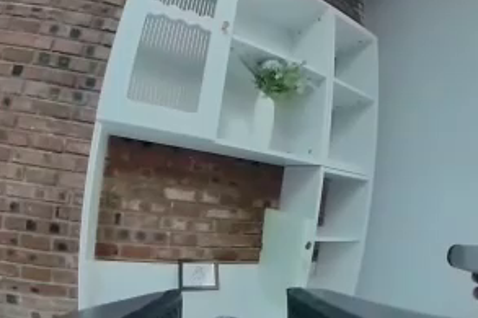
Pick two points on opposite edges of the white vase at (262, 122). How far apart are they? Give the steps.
Physical span ~ 18.1 cm
Opposite edges: (260, 149), (265, 95)
Apparent span = sqrt((265 - 260)**2 + (149 - 95)**2) = 54 px
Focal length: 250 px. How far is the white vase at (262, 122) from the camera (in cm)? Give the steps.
Depth = focal length * physical span / apparent span = 250 * 18.1 / 54 = 83.8 cm
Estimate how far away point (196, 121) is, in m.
0.623
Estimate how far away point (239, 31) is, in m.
0.931
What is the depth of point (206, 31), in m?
0.637
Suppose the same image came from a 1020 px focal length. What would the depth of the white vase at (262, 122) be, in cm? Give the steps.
Depth = focal length * physical span / apparent span = 1020 * 18.1 / 54 = 341.9 cm
